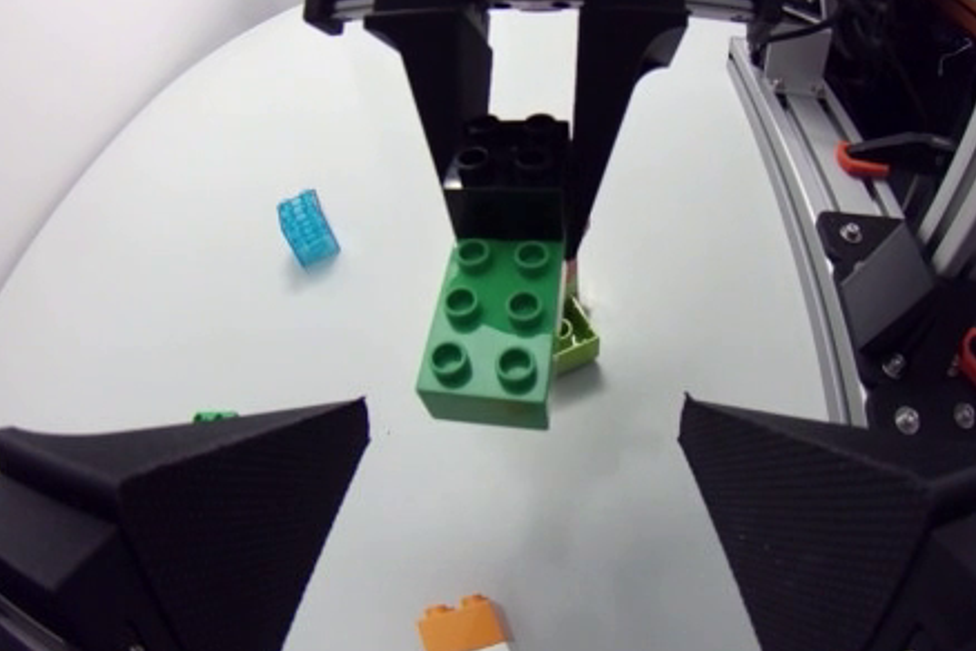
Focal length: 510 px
Query: Could you work out how the orange-and-white brick @ [466, 643] must move to reach the long green brick @ [486, 364], in terms of the camera's left/right, up/down and forward/back?
Result: 1.3 cm to the right, 12.0 cm up and 4.0 cm back
Query: Is the width of the long green brick @ [486, 364] over 6.6 cm?
Result: no
